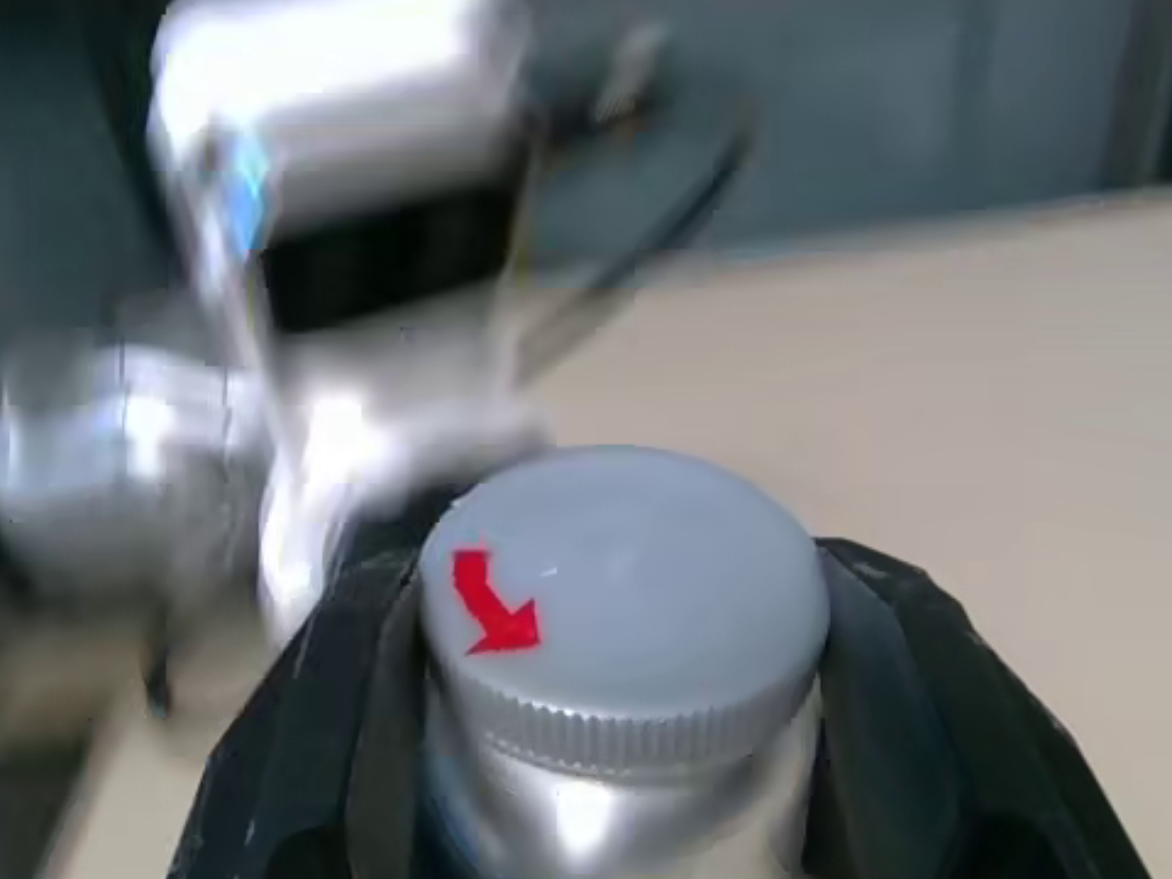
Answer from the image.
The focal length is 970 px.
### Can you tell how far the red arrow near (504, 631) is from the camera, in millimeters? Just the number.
109

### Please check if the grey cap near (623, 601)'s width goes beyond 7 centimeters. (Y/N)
N

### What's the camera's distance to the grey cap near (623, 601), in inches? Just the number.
4.4

